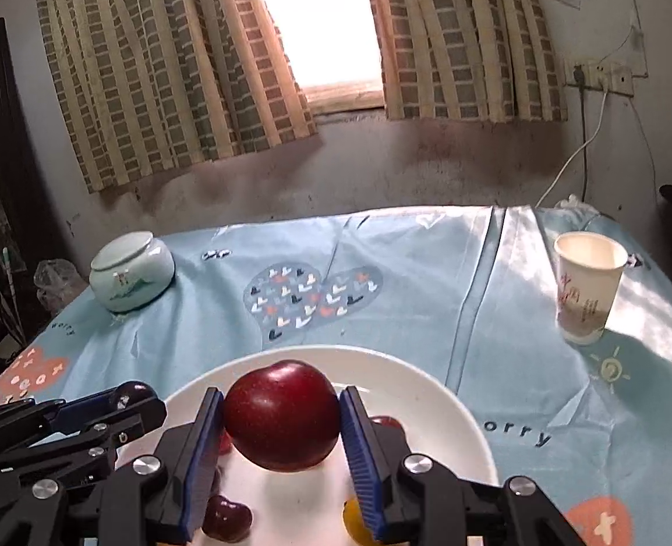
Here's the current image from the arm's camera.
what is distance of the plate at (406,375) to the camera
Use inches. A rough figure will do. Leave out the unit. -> 10
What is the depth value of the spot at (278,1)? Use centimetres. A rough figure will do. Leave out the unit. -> 77
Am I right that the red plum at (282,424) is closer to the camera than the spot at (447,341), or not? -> yes
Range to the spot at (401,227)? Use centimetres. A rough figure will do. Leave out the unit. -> 50
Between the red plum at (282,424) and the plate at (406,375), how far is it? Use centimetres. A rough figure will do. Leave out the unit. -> 17
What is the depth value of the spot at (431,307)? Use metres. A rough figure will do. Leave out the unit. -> 0.35
